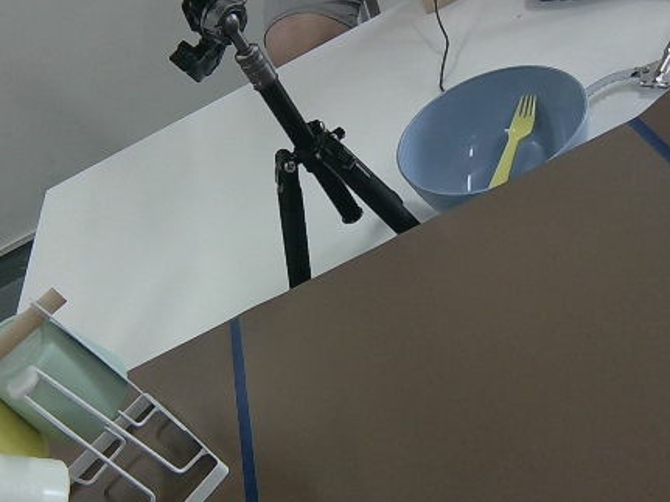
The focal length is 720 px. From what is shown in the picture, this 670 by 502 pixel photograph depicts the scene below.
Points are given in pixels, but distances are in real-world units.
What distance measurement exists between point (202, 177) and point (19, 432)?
0.64 meters

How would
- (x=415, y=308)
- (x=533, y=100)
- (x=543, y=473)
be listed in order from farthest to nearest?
(x=533, y=100) > (x=415, y=308) > (x=543, y=473)

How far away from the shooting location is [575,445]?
435 mm

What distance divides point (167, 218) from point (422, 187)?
0.50m

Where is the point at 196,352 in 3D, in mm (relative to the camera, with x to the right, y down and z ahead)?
(-123, 91, 661)

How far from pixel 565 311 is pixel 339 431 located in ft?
0.61

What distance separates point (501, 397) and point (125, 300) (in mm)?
612

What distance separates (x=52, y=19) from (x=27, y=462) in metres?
2.10

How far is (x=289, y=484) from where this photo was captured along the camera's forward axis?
0.52 metres

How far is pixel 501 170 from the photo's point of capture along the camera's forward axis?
74.2 cm

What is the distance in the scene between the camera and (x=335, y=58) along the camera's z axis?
117.6cm

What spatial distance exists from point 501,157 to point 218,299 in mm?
370

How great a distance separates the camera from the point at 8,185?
8.414 feet

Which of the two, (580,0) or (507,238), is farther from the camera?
(580,0)

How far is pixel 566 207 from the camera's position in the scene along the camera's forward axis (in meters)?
0.57

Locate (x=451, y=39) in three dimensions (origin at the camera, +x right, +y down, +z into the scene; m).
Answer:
(0.170, -0.309, 1.051)

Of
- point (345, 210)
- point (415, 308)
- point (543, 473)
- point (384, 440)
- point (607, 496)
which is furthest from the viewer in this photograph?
point (345, 210)

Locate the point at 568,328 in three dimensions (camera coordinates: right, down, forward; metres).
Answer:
(0.163, 0.055, 0.495)

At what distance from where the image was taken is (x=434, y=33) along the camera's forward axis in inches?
42.81

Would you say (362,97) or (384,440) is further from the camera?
(362,97)

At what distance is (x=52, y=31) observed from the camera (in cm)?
230.4

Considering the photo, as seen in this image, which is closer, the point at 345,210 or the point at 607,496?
the point at 607,496

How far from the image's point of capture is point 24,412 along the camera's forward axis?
19.45 inches
